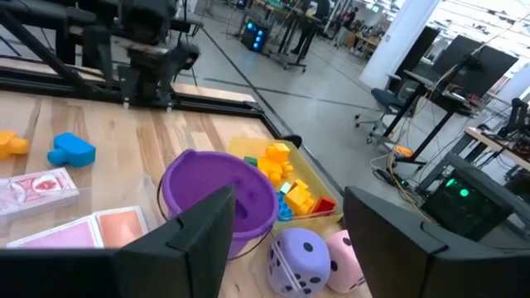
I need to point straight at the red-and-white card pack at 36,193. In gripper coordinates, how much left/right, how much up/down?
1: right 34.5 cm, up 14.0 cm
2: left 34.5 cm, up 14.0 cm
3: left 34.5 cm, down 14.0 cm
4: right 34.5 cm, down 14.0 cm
3
